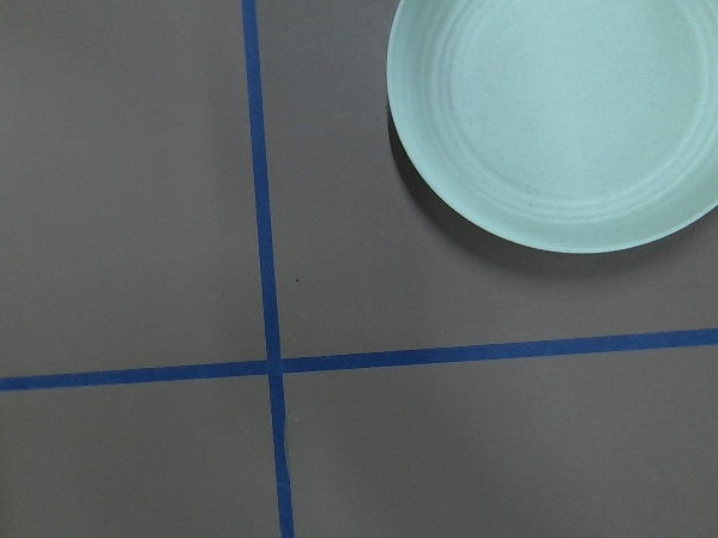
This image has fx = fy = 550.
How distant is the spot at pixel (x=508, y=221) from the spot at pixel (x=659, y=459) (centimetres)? Approx. 18.1 centimetres.
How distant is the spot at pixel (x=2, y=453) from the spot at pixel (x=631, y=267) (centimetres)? Approx. 46.8 centimetres.
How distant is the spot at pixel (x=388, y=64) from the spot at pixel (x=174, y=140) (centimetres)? Approx. 16.4 centimetres.
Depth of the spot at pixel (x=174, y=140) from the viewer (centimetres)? Approx. 39.8 centimetres.
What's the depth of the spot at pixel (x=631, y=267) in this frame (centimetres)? Approx. 35.7 centimetres.
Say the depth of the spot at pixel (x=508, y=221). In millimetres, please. Approx. 345 millimetres.
